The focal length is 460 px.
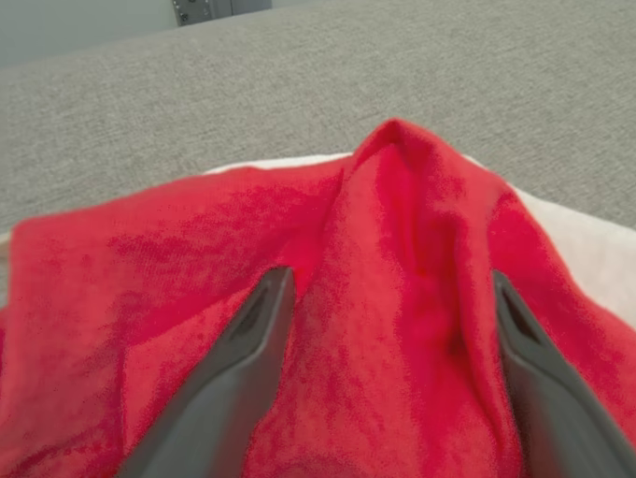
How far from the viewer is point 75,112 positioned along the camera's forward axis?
0.603 feet

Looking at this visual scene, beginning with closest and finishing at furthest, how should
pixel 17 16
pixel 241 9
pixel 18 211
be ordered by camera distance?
1. pixel 18 211
2. pixel 17 16
3. pixel 241 9

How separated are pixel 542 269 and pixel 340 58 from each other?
145 mm

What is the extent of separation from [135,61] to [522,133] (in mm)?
168

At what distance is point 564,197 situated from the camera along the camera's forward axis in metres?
0.160

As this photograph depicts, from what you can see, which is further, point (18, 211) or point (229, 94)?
point (229, 94)

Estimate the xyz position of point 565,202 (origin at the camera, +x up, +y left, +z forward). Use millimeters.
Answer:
(14, -90, 159)

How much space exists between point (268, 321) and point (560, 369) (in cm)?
5.4

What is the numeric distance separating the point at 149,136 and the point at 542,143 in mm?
151

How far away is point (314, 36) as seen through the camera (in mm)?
224

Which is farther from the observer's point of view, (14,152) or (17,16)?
(17,16)

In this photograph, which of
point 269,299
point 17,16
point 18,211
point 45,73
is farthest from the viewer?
point 17,16

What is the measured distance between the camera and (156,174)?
0.528ft

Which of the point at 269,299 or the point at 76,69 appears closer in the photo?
the point at 269,299

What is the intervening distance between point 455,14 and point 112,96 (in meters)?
0.173

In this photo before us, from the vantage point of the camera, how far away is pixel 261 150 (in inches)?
6.66

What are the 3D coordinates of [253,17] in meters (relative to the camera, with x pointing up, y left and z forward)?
(0.114, 0.033, 0.242)

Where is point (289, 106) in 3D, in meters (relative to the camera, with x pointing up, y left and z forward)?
(0.053, 0.011, 0.186)

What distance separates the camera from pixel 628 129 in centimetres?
18.4

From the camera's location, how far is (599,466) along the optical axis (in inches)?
2.29

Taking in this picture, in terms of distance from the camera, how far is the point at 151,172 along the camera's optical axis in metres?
0.162

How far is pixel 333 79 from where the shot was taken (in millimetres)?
198

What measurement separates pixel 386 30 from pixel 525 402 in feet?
0.662
